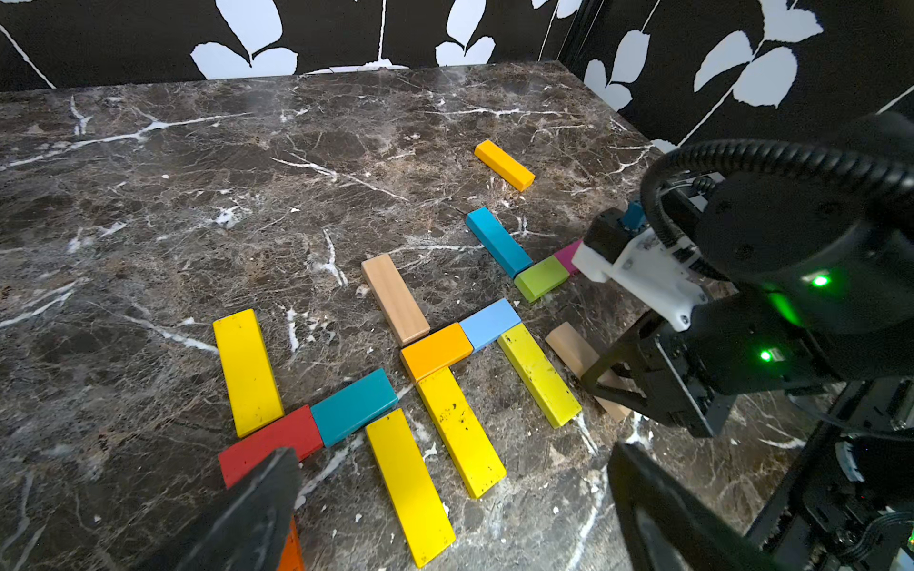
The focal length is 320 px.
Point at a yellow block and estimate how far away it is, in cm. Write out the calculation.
Position in the image: (410, 488)
Endpoints: (390, 496), (432, 480)
Apparent size = √((432 − 390)² + (496 − 480)²) = 45 px
Physical size ≈ 3.0 cm
Distance = focal length × physical size / apparent size = 320 × 3.0 / 45 = 21.3 cm
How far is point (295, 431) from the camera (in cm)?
22.7
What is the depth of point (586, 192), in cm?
48.2
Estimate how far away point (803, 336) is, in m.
0.158
